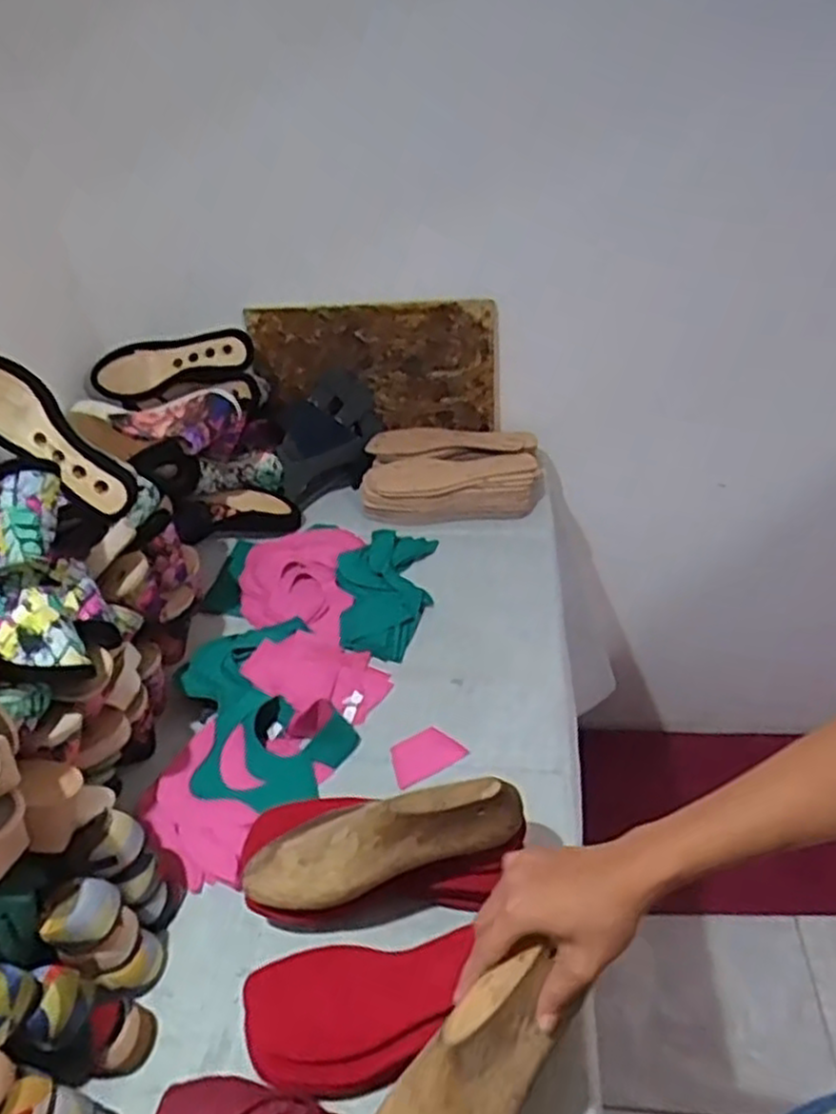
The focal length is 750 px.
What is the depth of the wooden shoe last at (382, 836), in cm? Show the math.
Opposite edges: (243, 893), (517, 791)
True size ≈ 24.5 cm
Size in pixels = sqrt((517 - 243)^2 + (893 - 791)^2) = 292 px
Distance = focal length * true size / size in pixels = 750 * 24.5 / 292 = 62.9 cm
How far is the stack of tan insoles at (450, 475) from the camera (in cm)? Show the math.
Opposite edges: (361, 482), (542, 470)
True size ≈ 27.8 cm
Size in pixels = sqrt((542 - 361)^2 + (482 - 470)^2) = 181 px
Distance = focal length * true size / size in pixels = 750 * 27.8 / 181 = 115.2 cm
